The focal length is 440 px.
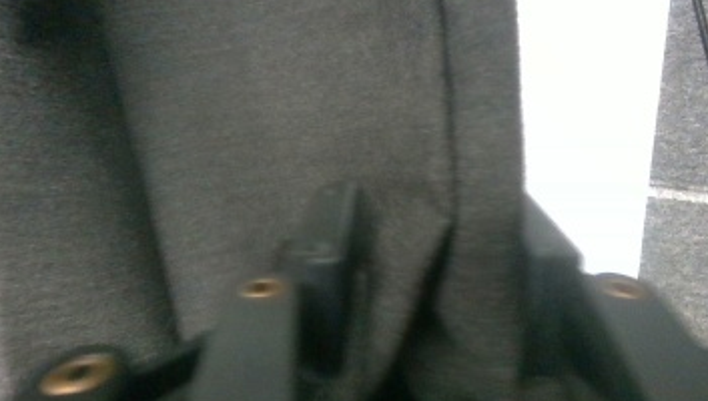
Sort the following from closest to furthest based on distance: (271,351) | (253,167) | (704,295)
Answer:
(271,351), (253,167), (704,295)

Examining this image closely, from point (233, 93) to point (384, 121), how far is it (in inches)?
2.21

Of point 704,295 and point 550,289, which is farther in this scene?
point 704,295

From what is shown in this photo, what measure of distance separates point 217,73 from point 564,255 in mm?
123

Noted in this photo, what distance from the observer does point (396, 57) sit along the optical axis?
118mm

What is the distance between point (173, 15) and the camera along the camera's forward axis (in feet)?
0.503

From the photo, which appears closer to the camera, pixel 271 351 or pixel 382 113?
pixel 271 351

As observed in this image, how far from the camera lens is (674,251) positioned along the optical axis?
683 millimetres

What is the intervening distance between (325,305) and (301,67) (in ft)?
0.272

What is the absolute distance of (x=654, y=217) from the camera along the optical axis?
69.1 cm

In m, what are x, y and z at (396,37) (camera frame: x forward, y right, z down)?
(0.118, 0.012, -0.045)

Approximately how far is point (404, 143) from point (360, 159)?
0.016 meters

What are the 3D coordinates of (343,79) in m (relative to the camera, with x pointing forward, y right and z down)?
(0.128, -0.003, -0.036)

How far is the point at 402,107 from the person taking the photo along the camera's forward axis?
116mm

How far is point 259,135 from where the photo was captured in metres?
0.142

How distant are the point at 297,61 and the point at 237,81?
2.3 cm

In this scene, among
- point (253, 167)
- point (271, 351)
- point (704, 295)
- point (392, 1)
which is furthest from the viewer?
point (704, 295)

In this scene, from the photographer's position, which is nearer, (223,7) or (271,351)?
(271,351)

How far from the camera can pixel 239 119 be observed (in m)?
0.145

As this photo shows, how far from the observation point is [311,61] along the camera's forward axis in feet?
0.437

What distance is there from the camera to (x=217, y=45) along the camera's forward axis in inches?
5.81

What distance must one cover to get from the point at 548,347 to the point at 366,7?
0.100 meters

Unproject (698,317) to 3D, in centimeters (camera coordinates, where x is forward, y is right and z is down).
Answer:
(67.0, 55.5, 18.9)
